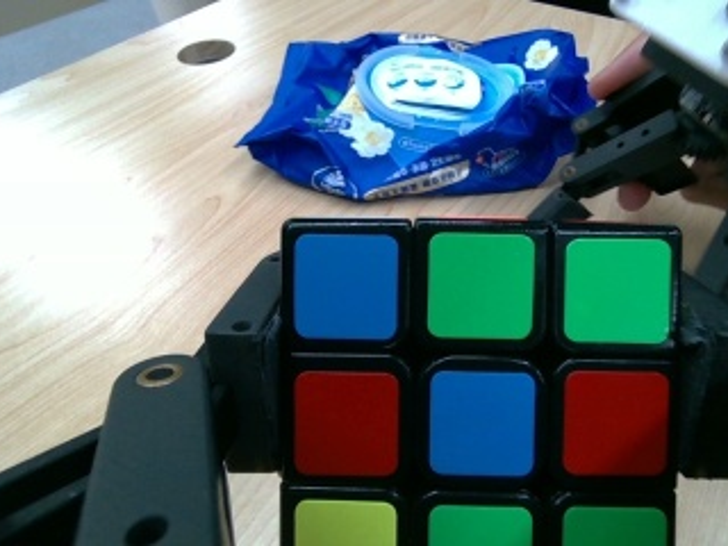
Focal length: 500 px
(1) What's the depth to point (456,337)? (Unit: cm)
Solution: It's roughly 7.4 cm from the lens.
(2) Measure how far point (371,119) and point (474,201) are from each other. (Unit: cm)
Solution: Roughly 7.7 cm.
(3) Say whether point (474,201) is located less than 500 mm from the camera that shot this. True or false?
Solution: True.
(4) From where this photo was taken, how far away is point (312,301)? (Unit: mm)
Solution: Its depth is about 78 mm.
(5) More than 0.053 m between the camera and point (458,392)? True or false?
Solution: True.
